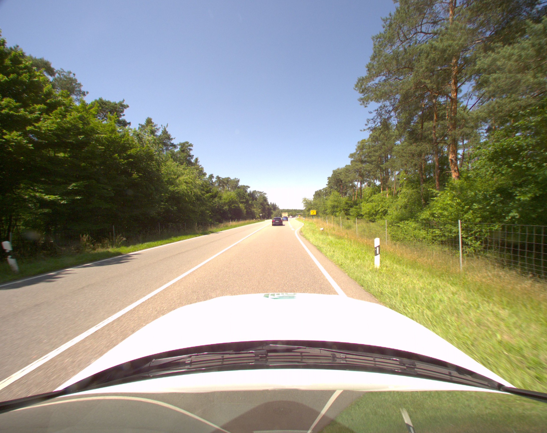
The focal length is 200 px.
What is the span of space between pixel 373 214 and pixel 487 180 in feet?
87.6

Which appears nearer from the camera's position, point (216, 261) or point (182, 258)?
point (216, 261)

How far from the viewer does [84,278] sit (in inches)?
207

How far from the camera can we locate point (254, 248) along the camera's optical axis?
9.74 meters

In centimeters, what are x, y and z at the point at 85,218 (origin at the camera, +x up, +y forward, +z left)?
(-23, 1291, 1207)

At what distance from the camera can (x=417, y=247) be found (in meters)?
11.8

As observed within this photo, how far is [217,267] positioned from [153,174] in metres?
15.2

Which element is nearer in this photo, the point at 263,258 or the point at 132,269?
the point at 132,269

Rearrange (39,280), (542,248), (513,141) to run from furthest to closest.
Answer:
(542,248) > (513,141) > (39,280)

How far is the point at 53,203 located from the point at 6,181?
150 inches

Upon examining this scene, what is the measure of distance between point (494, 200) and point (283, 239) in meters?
10.2

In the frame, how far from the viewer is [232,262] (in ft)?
22.8

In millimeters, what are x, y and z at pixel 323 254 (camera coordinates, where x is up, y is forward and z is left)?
(-1554, 8294, -1881)

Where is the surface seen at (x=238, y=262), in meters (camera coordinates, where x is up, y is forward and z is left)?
(-1.57, 6.95, 1.30)

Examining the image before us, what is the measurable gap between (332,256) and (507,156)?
7.65 metres

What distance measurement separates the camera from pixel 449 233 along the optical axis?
1007 cm

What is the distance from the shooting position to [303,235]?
16.6 metres

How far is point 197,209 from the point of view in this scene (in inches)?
1170

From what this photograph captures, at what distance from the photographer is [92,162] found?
11.8 metres

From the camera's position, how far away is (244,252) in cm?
873

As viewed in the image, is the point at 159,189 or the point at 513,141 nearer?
the point at 513,141

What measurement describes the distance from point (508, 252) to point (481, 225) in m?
1.79

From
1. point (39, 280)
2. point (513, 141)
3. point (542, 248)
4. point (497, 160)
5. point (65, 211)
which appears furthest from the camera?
point (542, 248)
